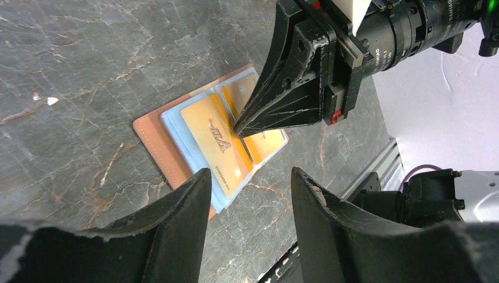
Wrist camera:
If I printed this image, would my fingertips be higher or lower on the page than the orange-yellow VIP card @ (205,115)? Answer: lower
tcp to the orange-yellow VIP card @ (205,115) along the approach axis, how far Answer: 81 millimeters
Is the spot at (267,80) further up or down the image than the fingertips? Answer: up
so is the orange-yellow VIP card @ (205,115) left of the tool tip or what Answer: yes
